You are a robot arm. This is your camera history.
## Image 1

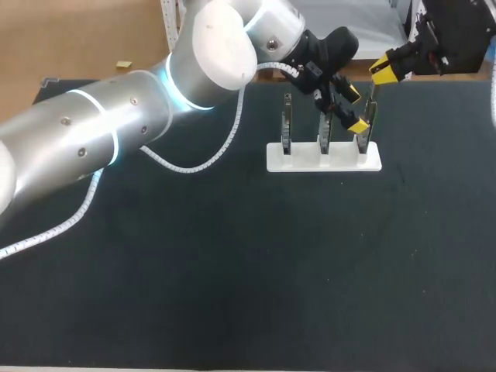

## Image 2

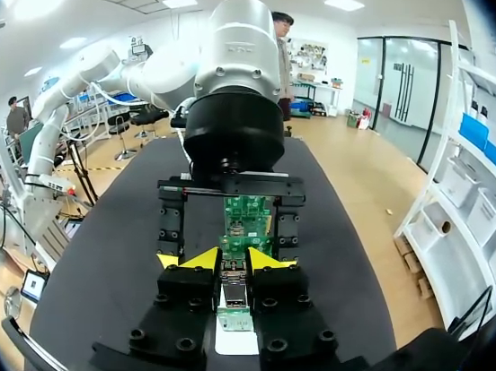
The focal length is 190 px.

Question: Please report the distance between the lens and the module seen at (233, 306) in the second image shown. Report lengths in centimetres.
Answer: 12.2

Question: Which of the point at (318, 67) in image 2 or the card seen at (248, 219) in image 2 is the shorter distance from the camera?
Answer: card seen at (248, 219) in image 2

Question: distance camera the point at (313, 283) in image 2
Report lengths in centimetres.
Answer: 28.3

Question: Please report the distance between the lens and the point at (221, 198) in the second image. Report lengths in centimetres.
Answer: 46.3

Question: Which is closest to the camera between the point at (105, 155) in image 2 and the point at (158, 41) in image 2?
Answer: point at (105, 155) in image 2

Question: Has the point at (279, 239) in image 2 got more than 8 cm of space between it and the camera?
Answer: yes

